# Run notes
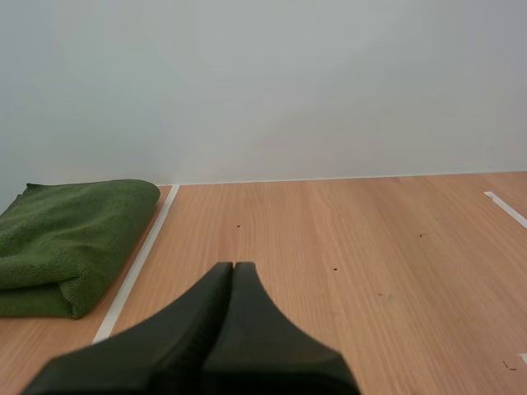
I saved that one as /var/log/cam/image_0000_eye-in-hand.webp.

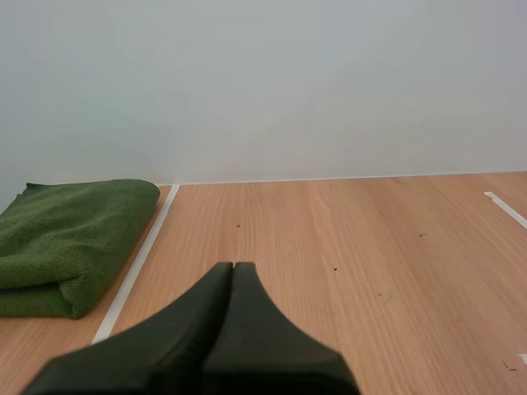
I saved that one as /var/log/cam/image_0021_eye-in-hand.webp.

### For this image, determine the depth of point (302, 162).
18.9 inches

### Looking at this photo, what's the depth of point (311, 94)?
16.8 inches

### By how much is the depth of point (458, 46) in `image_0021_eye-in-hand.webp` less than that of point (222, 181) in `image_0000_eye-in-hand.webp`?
4.0 inches

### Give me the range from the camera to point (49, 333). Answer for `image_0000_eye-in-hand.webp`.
10.7 inches

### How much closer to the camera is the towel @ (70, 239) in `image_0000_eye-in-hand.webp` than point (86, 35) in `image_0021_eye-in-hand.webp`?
2.9 inches

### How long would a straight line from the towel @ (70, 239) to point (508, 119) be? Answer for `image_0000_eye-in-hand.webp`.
22.3 inches

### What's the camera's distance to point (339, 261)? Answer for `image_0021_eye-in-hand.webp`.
13.1 inches

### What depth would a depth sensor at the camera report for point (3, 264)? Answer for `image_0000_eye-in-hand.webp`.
10.9 inches

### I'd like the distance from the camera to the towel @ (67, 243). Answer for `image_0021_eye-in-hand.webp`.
11.7 inches

